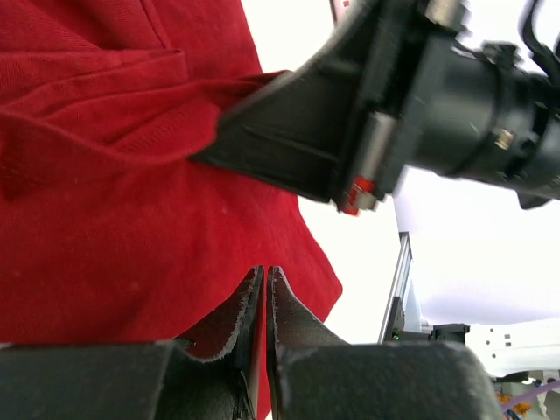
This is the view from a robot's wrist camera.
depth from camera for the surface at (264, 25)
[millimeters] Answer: 289 millimetres
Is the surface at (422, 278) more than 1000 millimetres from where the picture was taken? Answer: no
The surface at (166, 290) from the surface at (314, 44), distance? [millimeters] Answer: 336 millimetres
